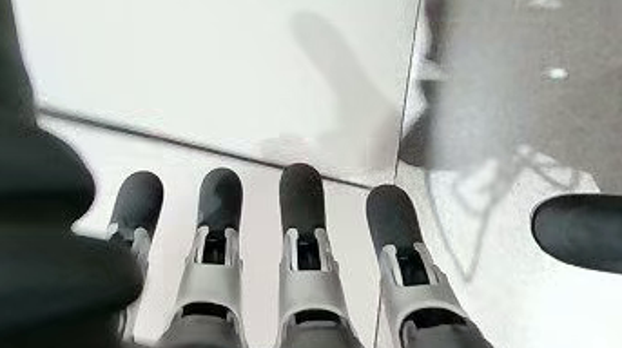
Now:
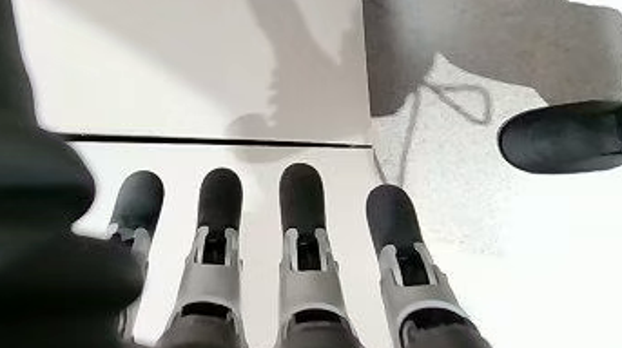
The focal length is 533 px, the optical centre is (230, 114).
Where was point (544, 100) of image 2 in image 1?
[592, 186]
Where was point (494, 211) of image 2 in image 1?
[511, 292]
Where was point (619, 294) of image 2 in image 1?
out of view
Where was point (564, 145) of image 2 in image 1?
[603, 239]
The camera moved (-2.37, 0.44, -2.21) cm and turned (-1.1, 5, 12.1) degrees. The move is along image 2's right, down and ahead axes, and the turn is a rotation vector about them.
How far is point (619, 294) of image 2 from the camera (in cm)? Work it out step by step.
Same point in image 1: out of view, so can't triangulate
Estimated depth: about 53.0 cm
